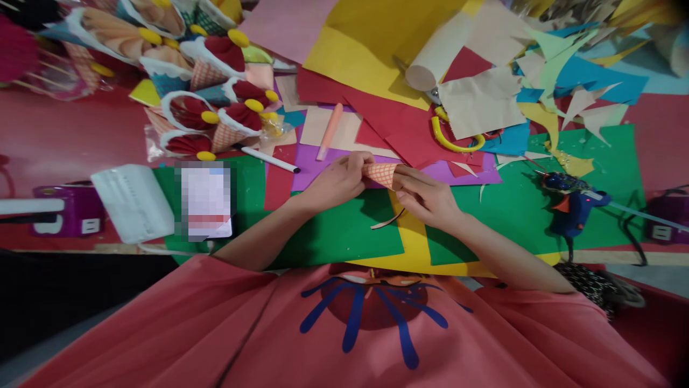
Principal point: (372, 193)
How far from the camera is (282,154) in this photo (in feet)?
0.915

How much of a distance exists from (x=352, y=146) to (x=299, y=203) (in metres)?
0.144

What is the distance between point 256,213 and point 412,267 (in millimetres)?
286

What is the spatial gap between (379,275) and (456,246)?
0.473ft

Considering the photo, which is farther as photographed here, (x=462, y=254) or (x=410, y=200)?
(x=462, y=254)

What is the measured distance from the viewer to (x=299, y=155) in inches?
10.96

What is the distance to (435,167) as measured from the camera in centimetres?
27.5

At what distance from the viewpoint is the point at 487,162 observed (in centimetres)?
27.9

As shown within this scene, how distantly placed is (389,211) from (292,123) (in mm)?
244

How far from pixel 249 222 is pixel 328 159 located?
0.187m

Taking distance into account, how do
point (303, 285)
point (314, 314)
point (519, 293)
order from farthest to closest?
point (519, 293), point (303, 285), point (314, 314)

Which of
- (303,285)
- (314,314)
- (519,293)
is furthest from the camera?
(519,293)

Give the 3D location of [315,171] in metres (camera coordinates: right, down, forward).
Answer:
(-0.093, -0.048, 0.278)

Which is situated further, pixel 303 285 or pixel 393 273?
pixel 393 273

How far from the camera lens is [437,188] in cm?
19.0

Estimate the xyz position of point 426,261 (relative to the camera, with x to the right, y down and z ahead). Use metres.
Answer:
(0.090, 0.148, 0.286)

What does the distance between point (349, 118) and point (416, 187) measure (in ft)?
0.637

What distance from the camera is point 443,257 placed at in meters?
0.286

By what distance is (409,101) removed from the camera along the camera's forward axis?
0.274 m

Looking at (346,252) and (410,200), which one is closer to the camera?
(410,200)

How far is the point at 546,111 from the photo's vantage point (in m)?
0.277

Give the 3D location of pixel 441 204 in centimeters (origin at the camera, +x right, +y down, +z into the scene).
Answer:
(7.6, 1.5, 19.1)

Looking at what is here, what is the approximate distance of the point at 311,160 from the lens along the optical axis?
27.9 cm
